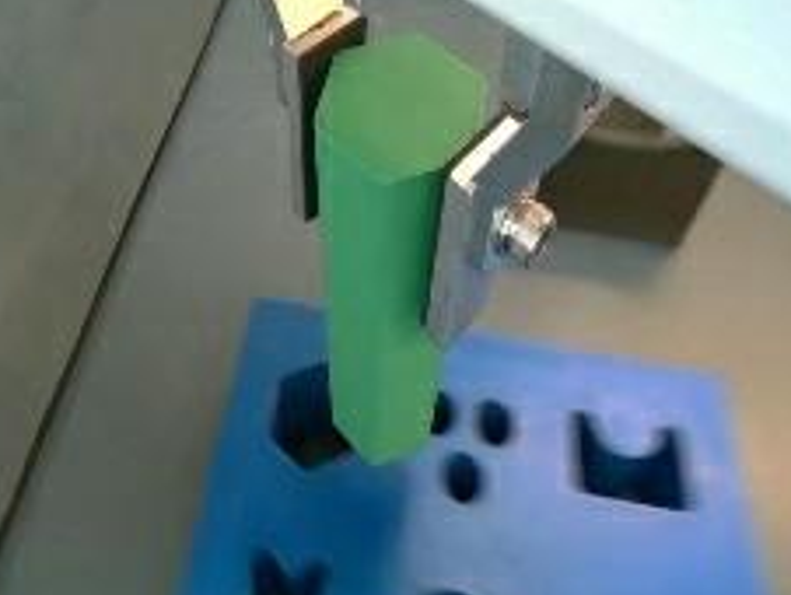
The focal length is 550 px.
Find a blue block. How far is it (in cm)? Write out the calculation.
Pixel: (572, 526)
Opposite edges: (194, 551), (754, 551)
Span in the image = 754 − 194 = 560 px
Physical span ≈ 23.4 cm
Distance from the camera = focal length × physical span / span in the image = 550 × 23.4 / 560 = 23.0 cm
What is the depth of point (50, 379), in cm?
31.1
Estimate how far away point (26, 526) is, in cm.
28.1
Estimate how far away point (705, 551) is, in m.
0.227
